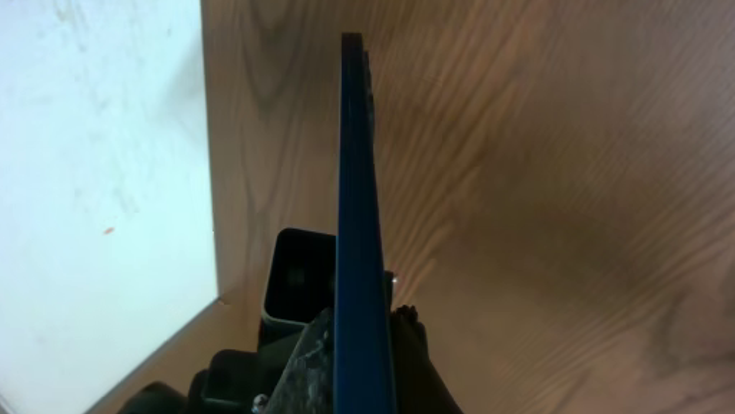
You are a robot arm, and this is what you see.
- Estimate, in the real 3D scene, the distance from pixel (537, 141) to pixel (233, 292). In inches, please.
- 26.0 in.
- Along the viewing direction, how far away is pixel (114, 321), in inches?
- 26.9 in.
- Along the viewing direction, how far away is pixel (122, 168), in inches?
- 21.1 in.
